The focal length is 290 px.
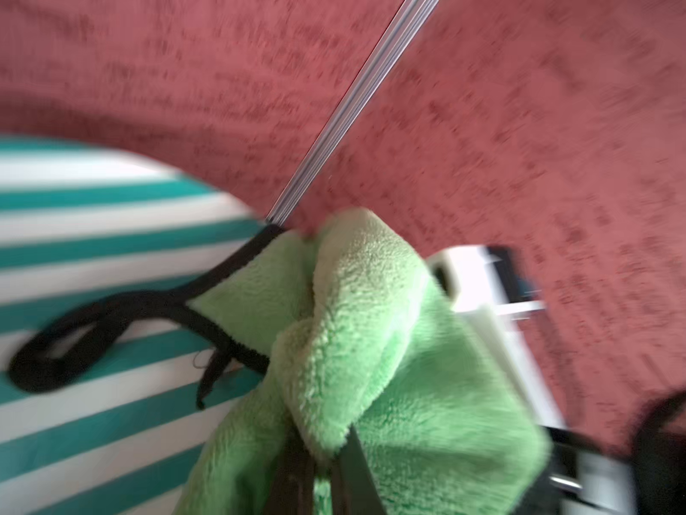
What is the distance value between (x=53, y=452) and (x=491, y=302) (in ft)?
0.603

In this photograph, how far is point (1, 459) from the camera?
0.083 m

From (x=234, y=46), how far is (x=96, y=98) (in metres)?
0.177

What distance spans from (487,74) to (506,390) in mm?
516

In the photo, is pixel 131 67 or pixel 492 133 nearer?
pixel 131 67

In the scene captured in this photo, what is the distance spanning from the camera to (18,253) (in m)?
0.111

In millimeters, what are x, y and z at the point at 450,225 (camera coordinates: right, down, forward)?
(194, -56, 545)

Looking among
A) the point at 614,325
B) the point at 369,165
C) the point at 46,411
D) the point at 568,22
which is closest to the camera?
the point at 46,411

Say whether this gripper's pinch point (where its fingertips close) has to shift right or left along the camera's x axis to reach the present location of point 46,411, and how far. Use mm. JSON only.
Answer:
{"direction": "left", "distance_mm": 97}

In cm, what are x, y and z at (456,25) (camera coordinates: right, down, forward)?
(18.3, -35.4, 48.2)

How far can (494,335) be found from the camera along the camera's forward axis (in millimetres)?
145

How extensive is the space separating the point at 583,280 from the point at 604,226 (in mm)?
76

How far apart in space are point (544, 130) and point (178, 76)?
1.693 feet

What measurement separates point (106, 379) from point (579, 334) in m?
0.579

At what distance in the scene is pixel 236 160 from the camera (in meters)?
0.539

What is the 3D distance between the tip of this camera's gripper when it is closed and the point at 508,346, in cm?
9.7

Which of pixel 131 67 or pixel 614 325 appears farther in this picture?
pixel 614 325

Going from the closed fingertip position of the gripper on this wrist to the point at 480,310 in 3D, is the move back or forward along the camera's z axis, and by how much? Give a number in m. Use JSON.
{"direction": "forward", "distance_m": 0.054}

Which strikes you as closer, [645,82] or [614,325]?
[645,82]

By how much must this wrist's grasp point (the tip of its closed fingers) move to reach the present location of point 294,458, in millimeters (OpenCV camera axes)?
(-5, -4, -25)

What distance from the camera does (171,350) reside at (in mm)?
121

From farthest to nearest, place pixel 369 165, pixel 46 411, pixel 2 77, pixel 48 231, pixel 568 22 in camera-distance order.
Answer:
pixel 369 165
pixel 568 22
pixel 2 77
pixel 48 231
pixel 46 411

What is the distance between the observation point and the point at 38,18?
24.0 cm

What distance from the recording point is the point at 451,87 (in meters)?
0.503

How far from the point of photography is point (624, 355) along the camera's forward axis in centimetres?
44.1

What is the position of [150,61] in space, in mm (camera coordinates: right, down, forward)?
(-227, -216, 321)

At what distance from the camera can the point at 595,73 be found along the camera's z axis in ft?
1.327
